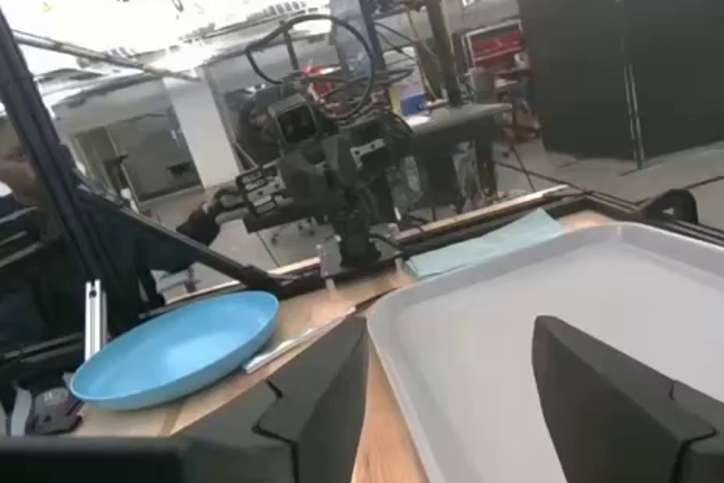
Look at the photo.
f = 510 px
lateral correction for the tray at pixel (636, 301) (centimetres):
right 21.8
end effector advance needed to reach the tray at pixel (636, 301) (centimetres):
35.1
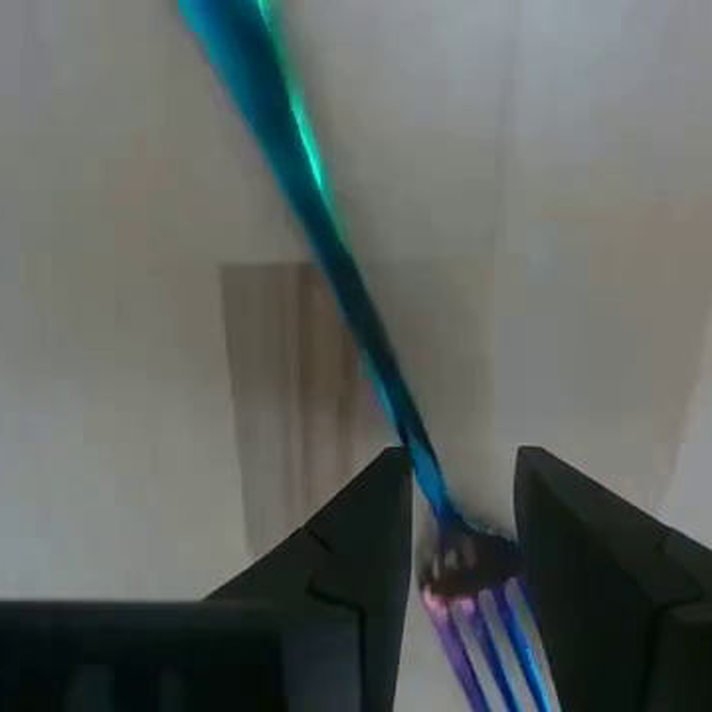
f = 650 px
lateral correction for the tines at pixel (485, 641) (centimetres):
right 0.9
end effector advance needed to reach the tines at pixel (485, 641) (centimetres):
2.1
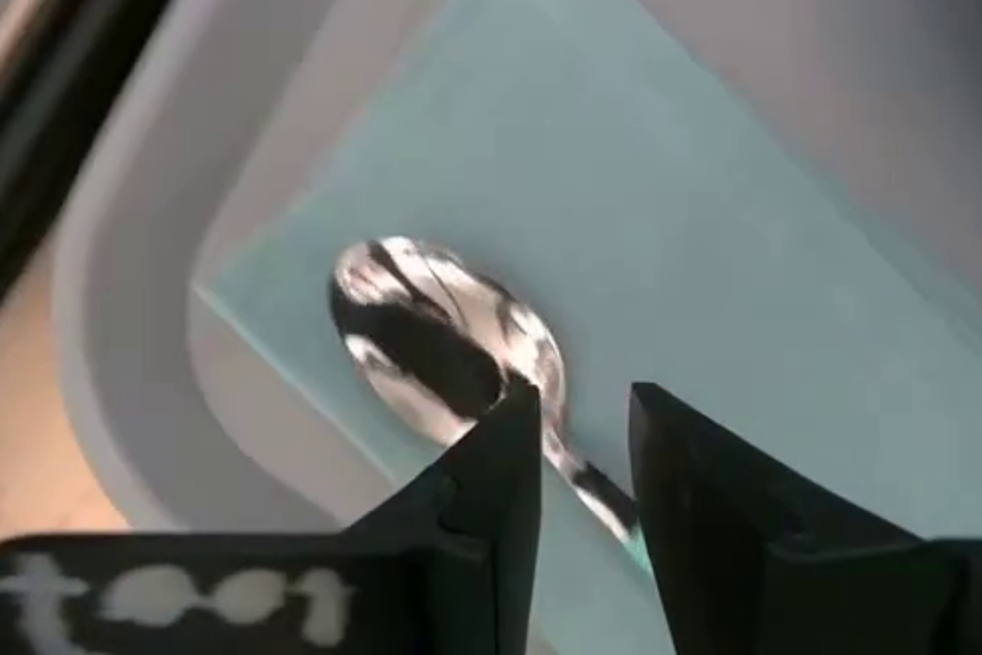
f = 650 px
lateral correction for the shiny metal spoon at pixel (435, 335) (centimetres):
left 3.4
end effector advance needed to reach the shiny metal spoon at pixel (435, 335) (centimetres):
4.9
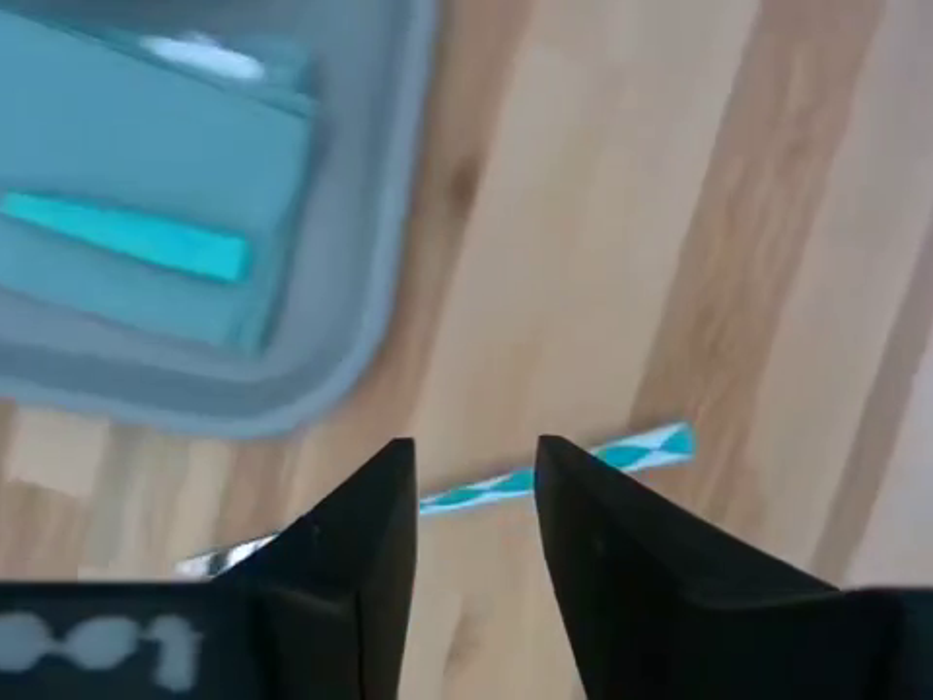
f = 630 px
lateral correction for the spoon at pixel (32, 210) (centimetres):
left 17.6
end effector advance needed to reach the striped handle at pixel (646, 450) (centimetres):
13.6
